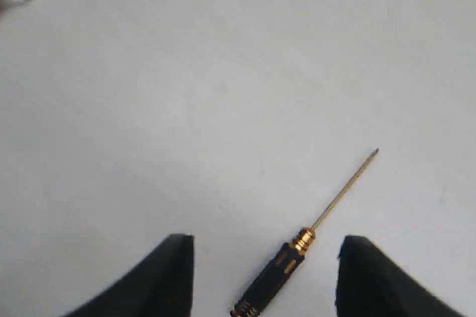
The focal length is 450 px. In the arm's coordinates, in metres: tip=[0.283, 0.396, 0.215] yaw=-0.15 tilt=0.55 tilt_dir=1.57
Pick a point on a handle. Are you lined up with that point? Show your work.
Handle: pixel (272, 281)
Where the gripper would land: (287, 253)
Gap right in the image ≈ -0.011 m
Gap up in the image ≈ -0.021 m
Image right, in the arm's axes = (cos(yaw), sin(yaw)) = (cos(-0.15), sin(-0.15)) = (0.989, -0.149)
Image up, in the arm's axes = (-sin(yaw), cos(yaw)) = (0.149, 0.989)
Move = gap right × image right + gap up × image up = -0.011 × (0.989, -0.149) + (-0.021) × (0.149, 0.989) = (-0.014, -0.019) m
Target = tip + move = (0.283, 0.396) + (-0.014, -0.019) = (0.269, 0.377) m
Distance to move = √((-0.014)² + (-0.019)²) = 0.024 m
Lined up (within 0.02 m)? 0.024 ≥ 0.02, so no
